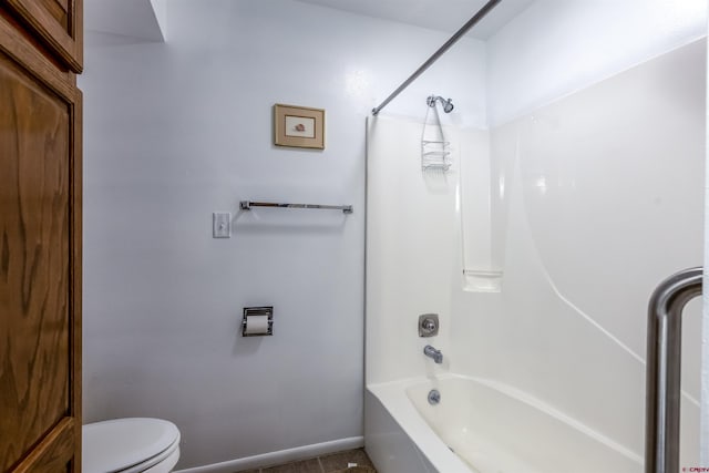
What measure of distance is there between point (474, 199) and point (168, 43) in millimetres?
1882

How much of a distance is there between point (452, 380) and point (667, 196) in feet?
4.61

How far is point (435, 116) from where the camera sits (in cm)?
209

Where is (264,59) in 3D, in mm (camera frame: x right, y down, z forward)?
(-483, -948, 1783)

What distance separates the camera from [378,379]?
1960 mm

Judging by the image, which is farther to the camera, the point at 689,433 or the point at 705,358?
the point at 689,433

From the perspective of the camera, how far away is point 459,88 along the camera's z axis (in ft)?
7.06

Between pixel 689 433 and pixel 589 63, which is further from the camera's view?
pixel 589 63

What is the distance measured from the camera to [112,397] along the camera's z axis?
159cm

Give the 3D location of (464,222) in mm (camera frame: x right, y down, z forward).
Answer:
(696, -91, 2105)

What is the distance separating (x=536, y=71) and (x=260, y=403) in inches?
93.2

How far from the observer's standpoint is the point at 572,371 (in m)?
1.56

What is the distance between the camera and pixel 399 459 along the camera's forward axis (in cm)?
154

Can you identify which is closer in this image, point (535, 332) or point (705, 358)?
point (705, 358)

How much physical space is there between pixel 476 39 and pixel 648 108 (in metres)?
1.26

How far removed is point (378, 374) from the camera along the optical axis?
1.96m

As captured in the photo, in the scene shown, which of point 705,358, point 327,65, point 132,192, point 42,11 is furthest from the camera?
point 327,65

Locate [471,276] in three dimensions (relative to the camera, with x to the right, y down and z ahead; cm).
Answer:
(74, 25, 211)

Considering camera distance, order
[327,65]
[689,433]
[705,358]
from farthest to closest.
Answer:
[327,65] > [689,433] > [705,358]

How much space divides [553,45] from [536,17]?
0.81ft

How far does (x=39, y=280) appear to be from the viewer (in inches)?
24.3

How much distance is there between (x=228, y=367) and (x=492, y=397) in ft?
4.84

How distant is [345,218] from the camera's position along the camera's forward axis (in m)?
1.93
